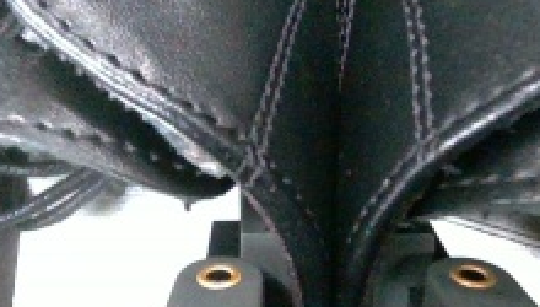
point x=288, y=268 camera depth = 8.3 centimetres
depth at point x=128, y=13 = 7.9 centimetres
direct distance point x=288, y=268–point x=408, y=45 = 4.0 centimetres
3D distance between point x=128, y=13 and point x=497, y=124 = 5.3 centimetres
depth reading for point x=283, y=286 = 8.6 centimetres
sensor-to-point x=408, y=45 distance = 8.4 centimetres
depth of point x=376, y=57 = 9.2 centimetres
